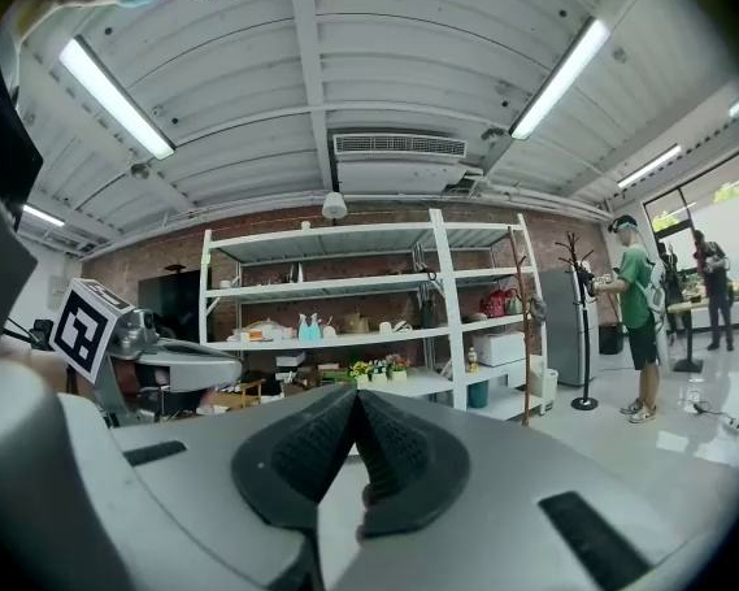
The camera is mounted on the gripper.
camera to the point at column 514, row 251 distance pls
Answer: About 1.27 m from the camera.
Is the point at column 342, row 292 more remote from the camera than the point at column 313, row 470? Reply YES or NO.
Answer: YES
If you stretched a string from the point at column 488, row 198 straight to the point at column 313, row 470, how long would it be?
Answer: Straight line: 2.86 m.
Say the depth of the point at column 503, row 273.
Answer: I'd say 1.51 m.
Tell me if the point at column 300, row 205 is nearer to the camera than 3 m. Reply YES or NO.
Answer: YES
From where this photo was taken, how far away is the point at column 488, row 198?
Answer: 2.11 m.
